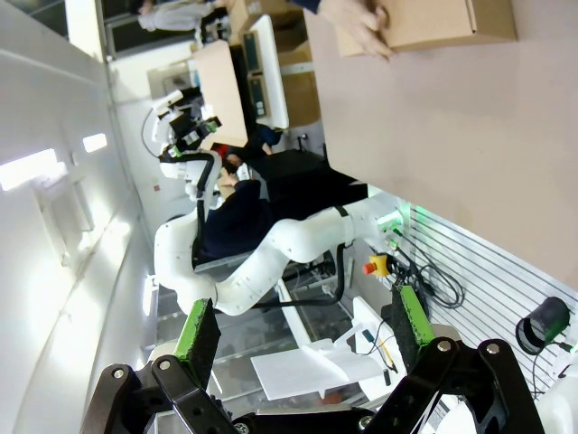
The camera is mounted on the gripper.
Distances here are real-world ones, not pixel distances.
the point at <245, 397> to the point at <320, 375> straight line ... 2502 mm.
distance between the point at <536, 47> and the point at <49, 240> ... 2846 mm.
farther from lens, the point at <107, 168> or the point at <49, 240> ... The point at <107, 168>.
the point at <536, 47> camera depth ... 294 mm.
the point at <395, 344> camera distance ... 1007 mm.
